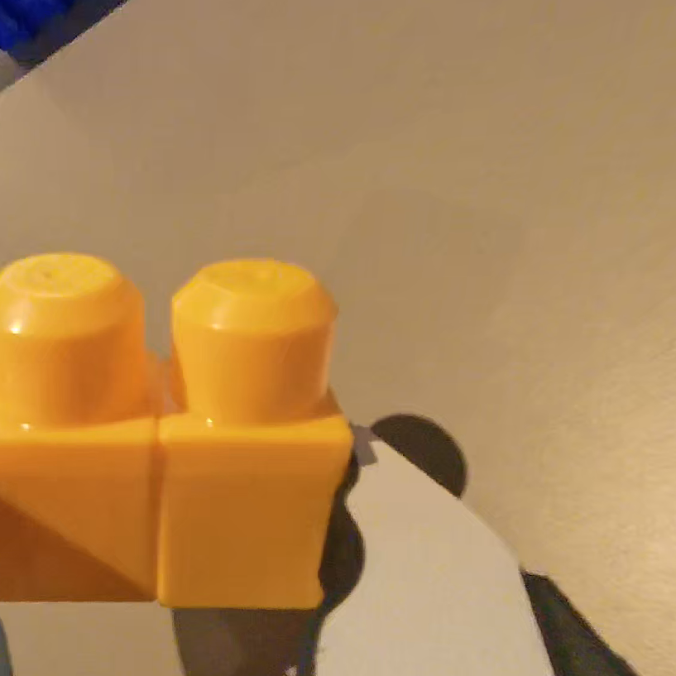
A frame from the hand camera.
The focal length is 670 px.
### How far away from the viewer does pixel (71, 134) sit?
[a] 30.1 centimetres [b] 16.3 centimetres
a

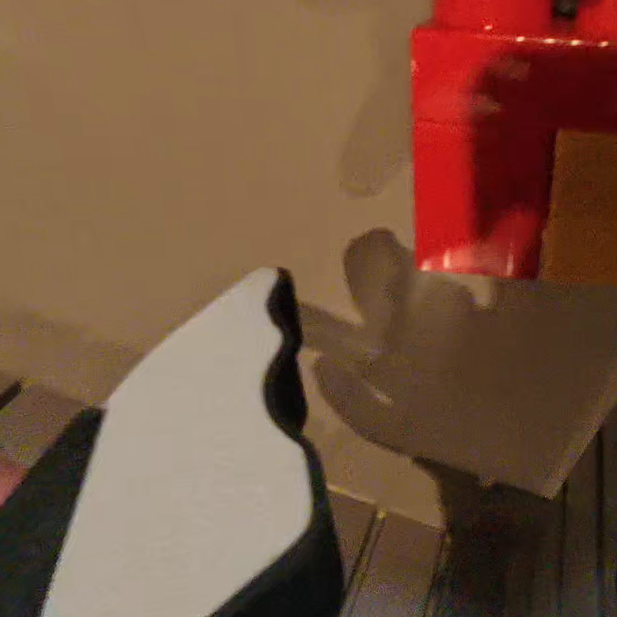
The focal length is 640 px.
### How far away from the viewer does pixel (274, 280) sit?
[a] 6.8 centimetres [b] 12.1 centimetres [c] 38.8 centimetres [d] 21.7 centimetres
b

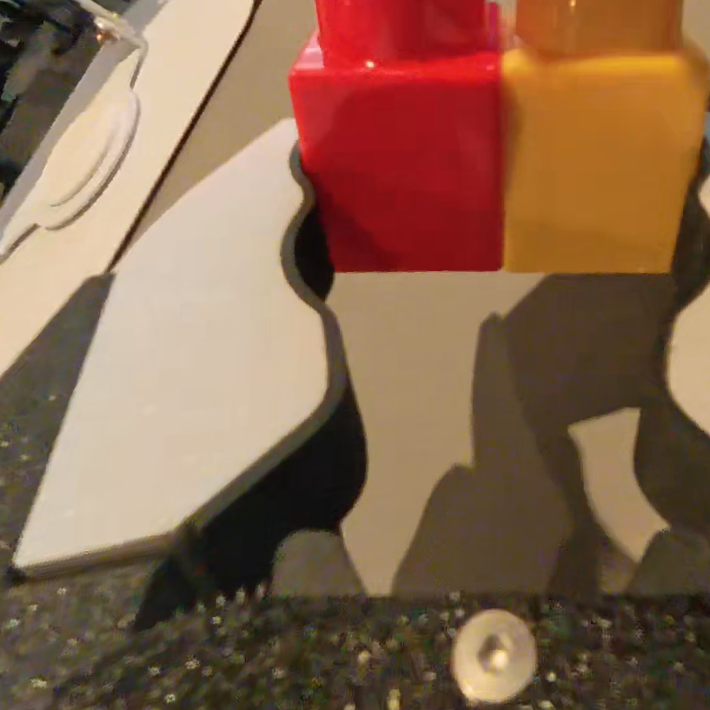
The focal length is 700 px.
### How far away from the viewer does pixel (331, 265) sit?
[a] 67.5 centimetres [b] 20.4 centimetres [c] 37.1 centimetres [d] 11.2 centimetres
d

